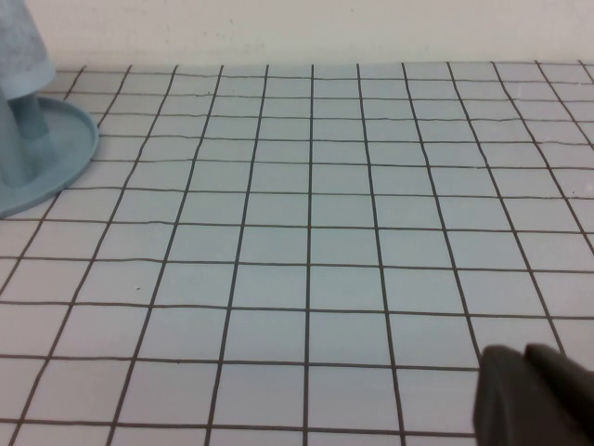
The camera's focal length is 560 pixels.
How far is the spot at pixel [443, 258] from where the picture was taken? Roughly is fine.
34 cm
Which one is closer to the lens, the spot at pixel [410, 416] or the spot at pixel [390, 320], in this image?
the spot at pixel [410, 416]
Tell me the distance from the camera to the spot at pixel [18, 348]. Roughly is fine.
28 cm
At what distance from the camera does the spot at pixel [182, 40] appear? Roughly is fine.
50 cm
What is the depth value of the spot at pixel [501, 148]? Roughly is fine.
43 cm
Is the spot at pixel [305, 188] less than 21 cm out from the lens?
no
